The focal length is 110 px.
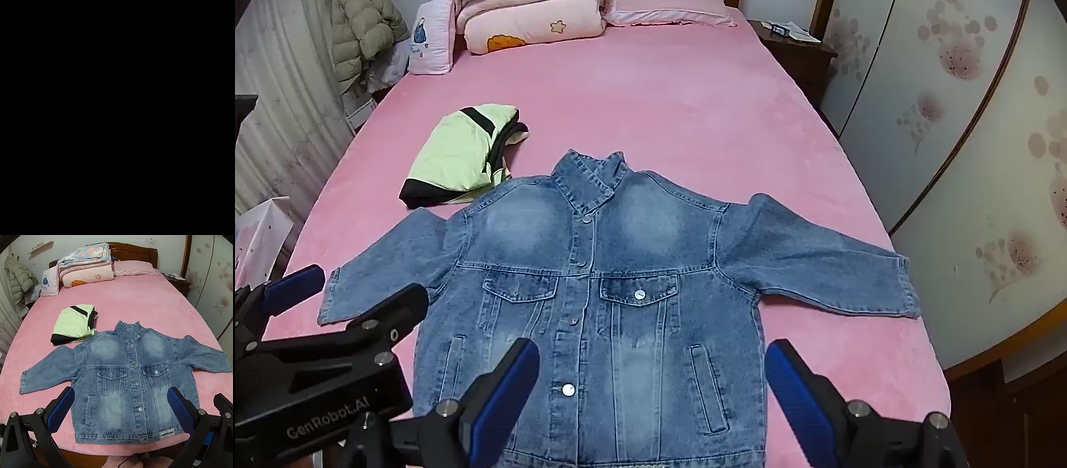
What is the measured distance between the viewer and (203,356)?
18.88 inches

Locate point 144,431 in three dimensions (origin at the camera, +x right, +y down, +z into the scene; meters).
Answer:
(0.099, 0.283, 0.309)

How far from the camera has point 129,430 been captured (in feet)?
1.058

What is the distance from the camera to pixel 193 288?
132.8 cm

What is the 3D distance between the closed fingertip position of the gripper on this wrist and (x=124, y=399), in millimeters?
301

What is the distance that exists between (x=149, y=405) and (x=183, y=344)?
0.364 metres

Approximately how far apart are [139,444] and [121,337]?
510mm

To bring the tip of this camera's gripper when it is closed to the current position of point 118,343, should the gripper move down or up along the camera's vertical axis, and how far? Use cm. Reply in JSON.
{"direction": "up", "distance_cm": 8.3}

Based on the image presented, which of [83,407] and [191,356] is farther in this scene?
[191,356]

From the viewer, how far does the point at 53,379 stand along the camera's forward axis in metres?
0.468

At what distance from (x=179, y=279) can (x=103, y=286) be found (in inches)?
50.78

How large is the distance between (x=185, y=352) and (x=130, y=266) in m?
1.416

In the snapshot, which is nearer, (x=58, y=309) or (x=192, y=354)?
(x=192, y=354)

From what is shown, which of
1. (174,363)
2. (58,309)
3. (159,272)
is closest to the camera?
(174,363)

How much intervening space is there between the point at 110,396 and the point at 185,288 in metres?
2.013

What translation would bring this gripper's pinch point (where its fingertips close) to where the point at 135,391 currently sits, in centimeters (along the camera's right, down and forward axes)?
(6.9, 11.7, 27.8)

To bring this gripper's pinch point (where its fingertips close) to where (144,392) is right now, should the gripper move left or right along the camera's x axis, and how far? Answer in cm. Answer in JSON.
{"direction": "right", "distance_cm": 10.4}

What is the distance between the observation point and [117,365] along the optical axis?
0.496 m

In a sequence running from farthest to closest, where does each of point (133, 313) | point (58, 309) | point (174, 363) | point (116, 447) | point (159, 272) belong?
1. point (159, 272)
2. point (58, 309)
3. point (133, 313)
4. point (174, 363)
5. point (116, 447)

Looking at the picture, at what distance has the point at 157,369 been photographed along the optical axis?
0.473 metres

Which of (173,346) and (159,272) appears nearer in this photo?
(173,346)

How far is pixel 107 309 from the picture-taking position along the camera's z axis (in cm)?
76.2

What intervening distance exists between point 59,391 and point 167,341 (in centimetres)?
61.1

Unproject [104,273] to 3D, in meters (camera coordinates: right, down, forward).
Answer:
(-0.144, -0.904, 1.041)

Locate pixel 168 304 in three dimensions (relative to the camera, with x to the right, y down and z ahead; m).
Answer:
(0.423, -0.395, 0.782)

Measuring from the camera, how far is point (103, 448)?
0.960 feet

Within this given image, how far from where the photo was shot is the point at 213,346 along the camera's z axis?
51.8 cm
